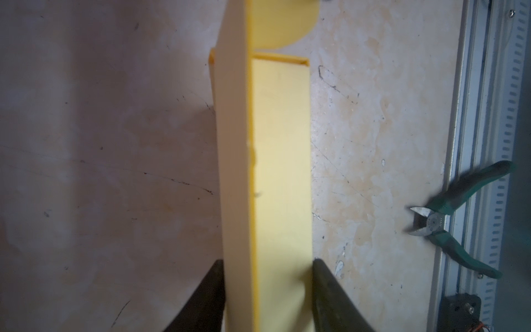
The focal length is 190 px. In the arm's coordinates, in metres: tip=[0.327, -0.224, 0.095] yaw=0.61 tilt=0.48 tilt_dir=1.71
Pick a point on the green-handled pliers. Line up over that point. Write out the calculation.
Green-handled pliers: at (445, 203)
Spot straight below the gripper: (268, 272)
Offset right in the image ≈ 0.249 m
Offset up in the image ≈ -0.003 m
Image right, in the arm's axes = (cos(yaw), sin(yaw)) = (cos(0.61), sin(0.61)) = (0.820, 0.573)
Image up, in the arm's axes = (-sin(yaw), cos(yaw)) = (-0.573, 0.820)
Move = offset right * image right + offset up * image up = 0.249 * (0.820, 0.573) + (-0.003) * (-0.573, 0.820) = (0.206, 0.140) m
Target = tip + move = (0.327, -0.224) + (0.206, 0.140) = (0.533, -0.084) m
Length of the move = sqrt(0.206^2 + 0.140^2) = 0.249 m
Lined up before moving (within 0.02 m)? 0.249 >= 0.02, so no
